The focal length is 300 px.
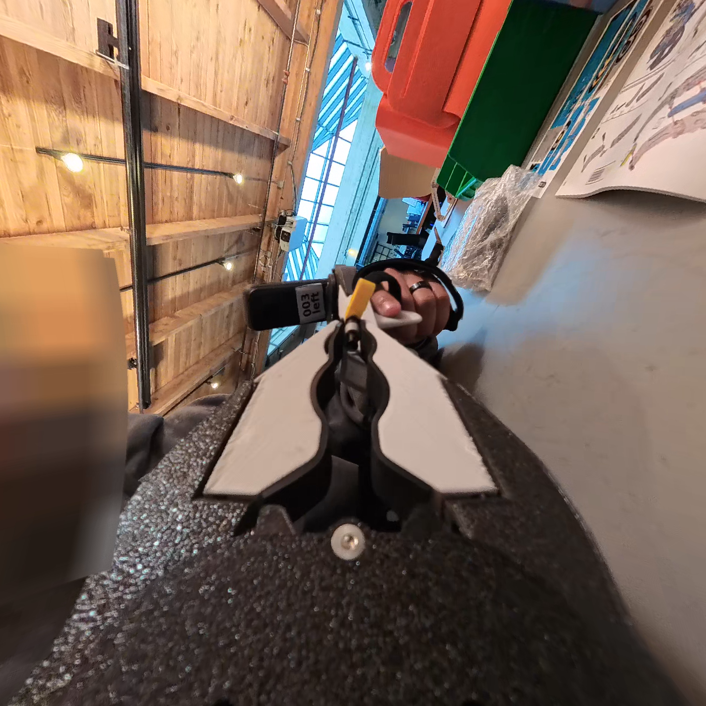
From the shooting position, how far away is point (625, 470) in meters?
0.11

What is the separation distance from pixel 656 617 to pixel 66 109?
352.2 cm

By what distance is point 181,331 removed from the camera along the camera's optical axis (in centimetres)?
431.4

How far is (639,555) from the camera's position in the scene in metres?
0.10

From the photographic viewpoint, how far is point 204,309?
4432 millimetres

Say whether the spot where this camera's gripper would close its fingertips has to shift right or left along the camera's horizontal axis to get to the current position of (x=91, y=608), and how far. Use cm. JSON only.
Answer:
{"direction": "left", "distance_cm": 4.1}

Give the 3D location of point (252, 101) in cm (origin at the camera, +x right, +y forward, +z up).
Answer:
(-135.0, 397.7, 337.4)

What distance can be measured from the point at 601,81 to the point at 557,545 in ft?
1.34

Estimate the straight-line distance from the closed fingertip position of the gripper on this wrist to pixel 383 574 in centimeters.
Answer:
11.7

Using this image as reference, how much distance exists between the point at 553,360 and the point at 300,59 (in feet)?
19.36

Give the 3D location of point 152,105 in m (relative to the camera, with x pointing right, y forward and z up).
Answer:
(-1.862, 2.745, 2.291)

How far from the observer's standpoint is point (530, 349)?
207mm

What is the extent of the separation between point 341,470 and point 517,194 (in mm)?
381

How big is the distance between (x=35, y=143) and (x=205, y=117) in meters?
1.84

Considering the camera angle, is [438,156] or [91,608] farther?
[438,156]

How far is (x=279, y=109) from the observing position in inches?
178.09

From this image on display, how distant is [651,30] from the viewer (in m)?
0.23

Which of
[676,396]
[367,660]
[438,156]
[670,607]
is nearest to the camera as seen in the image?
[367,660]

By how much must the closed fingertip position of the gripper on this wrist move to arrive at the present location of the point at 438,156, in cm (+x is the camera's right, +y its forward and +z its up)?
(22.1, 61.4, 49.2)

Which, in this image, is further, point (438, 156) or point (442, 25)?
point (438, 156)

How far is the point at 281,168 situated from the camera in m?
4.92

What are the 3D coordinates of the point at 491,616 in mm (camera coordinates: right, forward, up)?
(20, 43, -38)

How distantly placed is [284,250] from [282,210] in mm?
644

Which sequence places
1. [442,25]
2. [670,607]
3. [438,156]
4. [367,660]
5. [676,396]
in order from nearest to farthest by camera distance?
[367,660], [670,607], [676,396], [442,25], [438,156]

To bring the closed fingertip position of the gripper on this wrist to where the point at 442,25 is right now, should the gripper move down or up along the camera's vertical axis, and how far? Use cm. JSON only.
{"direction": "up", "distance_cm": 58.4}

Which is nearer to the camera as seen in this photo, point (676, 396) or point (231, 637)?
point (231, 637)

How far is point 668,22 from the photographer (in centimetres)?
19.8
